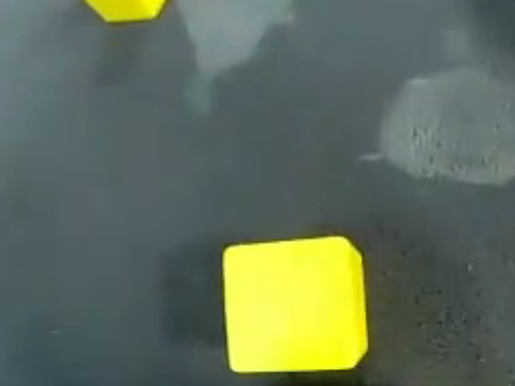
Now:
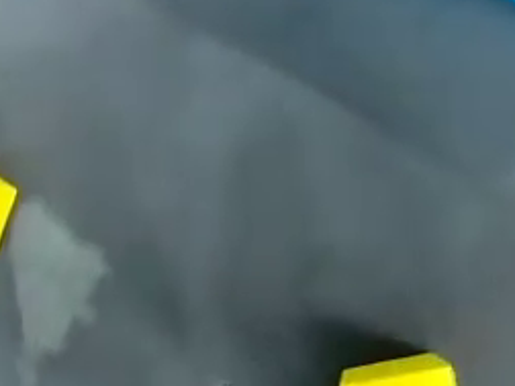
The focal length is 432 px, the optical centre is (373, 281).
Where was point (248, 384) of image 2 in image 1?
[478, 36]
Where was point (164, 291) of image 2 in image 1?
out of view
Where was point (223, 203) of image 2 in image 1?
out of view
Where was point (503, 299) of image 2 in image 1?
out of view
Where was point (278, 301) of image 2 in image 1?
out of view
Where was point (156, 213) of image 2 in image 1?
out of view
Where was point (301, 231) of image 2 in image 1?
out of view
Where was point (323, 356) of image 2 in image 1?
out of view
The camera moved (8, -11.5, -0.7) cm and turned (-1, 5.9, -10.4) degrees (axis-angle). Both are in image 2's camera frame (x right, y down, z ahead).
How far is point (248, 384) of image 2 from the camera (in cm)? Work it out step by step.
In image 1: (478, 36)
Lens distortion: too large to triangulate
Depth by eye ~ 13.7 cm
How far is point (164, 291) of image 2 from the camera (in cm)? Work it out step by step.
In image 1: out of view, so can't triangulate
Depth by eye ~ 13.7 cm
